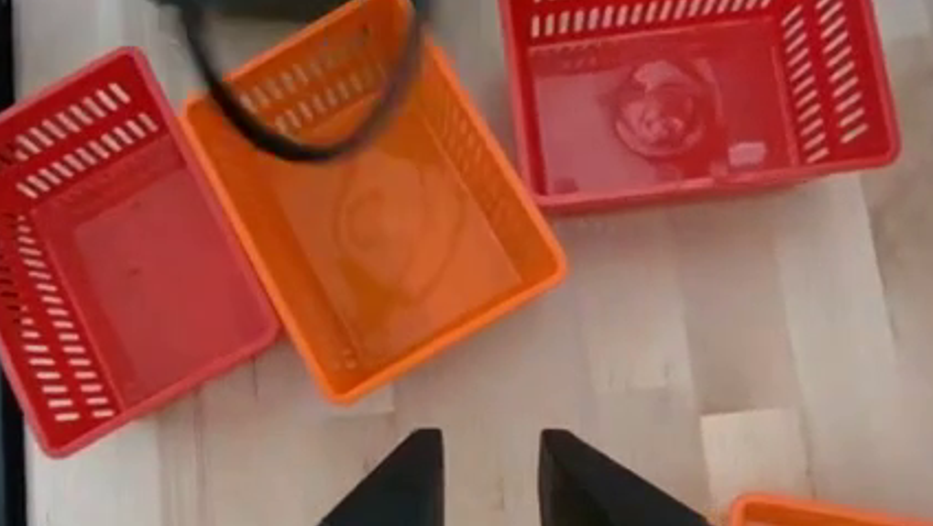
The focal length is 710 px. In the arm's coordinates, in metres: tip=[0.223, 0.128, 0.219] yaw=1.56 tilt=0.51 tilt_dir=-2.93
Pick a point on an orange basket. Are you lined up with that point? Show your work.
Orange basket: at (397, 236)
Spot straight below the gripper: (513, 447)
Error right in the image ≈ -0.055 m
Error up in the image ≈ 0.103 m
Image right, in the arm's axes = (cos(yaw), sin(yaw)) = (cos(1.56), sin(1.56)) = (0.011, 1.000)
Image up, in the arm's axes = (-sin(yaw), cos(yaw)) = (-1.000, 0.011)
Move = error right · image right + error up · image up = -0.055 · (0.011, 1.000) + 0.103 · (-1.000, 0.011) = (-0.104, -0.054) m
New position = tip + move = (0.223, 0.128) + (-0.104, -0.054) = (0.119, 0.074) m
Length of the move = √((-0.104)² + (-0.054)²) = 0.117 m
Lined up (within 0.02 m)? 0.117 ≥ 0.02, so no
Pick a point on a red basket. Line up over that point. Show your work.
Red basket: at (122, 304)
Spot straight below the gripper: (513, 447)
Error right in the image ≈ -0.197 m
Error up in the image ≈ 0.071 m
Image right, in the arm's axes = (cos(yaw), sin(yaw)) = (cos(1.56), sin(1.56)) = (0.011, 1.000)
Image up, in the arm's axes = (-sin(yaw), cos(yaw)) = (-1.000, 0.011)
Move = error right · image right + error up · image up = -0.197 · (0.011, 1.000) + 0.071 · (-1.000, 0.011) = (-0.073, -0.196) m
New position = tip + move = (0.223, 0.128) + (-0.073, -0.196) = (0.150, -0.068) m
Length of the move = √((-0.073)² + (-0.196)²) = 0.209 m
Lined up before the move (within 0.02 m)? 0.209 ≥ 0.02, so no
